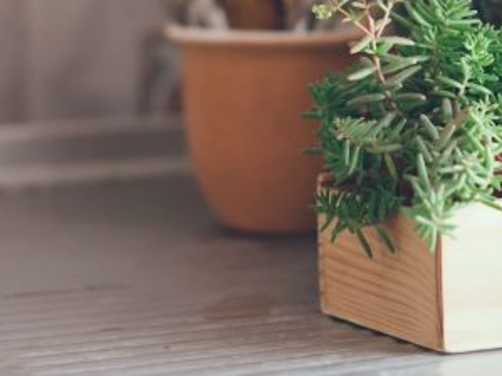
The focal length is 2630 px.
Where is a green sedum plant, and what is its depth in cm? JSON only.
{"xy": [455, 118], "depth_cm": 107.2}
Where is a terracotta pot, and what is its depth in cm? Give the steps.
Location: (256, 121)
Endpoints: (249, 31), (262, 232)
Apparent span = √((262 - 249)² + (232 - 31)²) = 201 px
Physical span ≈ 10.4 cm
Depth = focal length × physical span / apparent span = 2630 × 10.4 / 201 = 136.1 cm
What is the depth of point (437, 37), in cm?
109.9
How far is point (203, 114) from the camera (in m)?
1.367
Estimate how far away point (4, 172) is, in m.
1.552
